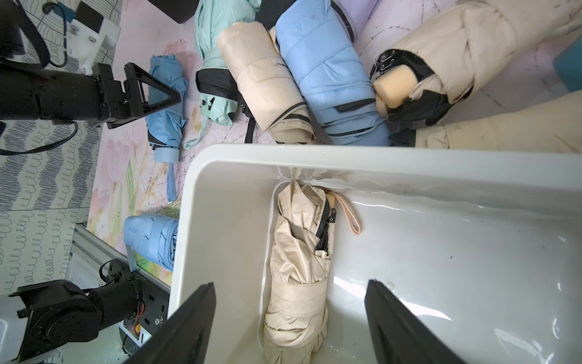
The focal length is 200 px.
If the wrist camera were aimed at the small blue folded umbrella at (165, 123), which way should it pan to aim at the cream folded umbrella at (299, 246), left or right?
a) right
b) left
a)
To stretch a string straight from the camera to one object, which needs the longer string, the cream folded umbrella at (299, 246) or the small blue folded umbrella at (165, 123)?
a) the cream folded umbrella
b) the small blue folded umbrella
b)
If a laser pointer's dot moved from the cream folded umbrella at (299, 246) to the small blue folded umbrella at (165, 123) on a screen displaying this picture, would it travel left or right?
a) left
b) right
a)
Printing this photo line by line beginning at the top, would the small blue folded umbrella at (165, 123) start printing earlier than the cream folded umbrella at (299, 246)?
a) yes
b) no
a)
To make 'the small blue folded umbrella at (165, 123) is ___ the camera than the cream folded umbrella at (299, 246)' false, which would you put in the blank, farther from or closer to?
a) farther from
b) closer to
b)
